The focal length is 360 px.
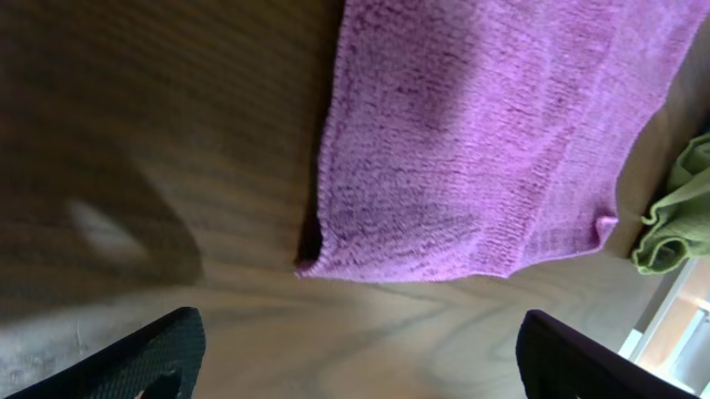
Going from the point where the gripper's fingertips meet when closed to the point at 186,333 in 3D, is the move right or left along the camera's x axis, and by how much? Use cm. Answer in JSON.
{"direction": "left", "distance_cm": 4.1}

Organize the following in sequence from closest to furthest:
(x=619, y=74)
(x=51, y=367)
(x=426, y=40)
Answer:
(x=51, y=367) < (x=426, y=40) < (x=619, y=74)

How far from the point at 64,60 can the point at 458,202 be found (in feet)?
0.485

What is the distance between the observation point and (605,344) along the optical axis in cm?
68.0

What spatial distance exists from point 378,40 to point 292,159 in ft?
0.148

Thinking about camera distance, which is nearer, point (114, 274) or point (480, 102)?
point (114, 274)

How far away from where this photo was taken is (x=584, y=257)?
357 mm

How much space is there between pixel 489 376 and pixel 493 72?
28.0cm

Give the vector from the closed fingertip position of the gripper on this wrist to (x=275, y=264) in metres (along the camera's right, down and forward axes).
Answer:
(-0.027, -0.012, 0.029)

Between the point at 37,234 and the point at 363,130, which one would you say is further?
the point at 363,130

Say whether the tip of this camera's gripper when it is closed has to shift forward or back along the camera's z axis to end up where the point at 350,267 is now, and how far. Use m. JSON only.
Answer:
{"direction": "forward", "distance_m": 0.029}

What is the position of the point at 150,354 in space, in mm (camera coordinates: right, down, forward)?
(-42, 31, 73)

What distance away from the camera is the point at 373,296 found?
0.544 feet

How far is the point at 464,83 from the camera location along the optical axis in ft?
0.452

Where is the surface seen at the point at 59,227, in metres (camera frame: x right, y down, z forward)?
(-0.068, 0.006, 0.082)

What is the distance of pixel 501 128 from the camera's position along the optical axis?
165 mm

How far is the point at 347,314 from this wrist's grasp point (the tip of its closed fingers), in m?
0.067

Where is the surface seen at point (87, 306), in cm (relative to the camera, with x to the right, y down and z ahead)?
(-7.0, 2.7, 9.2)

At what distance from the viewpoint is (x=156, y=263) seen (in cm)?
9.9

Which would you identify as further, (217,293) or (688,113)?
(688,113)

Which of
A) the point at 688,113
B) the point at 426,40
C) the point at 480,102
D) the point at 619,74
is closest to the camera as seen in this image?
the point at 426,40

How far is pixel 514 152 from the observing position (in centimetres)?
17.7

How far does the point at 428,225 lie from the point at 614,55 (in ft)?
0.539

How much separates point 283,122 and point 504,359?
0.320 m

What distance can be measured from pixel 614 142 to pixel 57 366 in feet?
1.083

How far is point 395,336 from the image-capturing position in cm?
19.3

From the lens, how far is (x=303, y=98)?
106mm
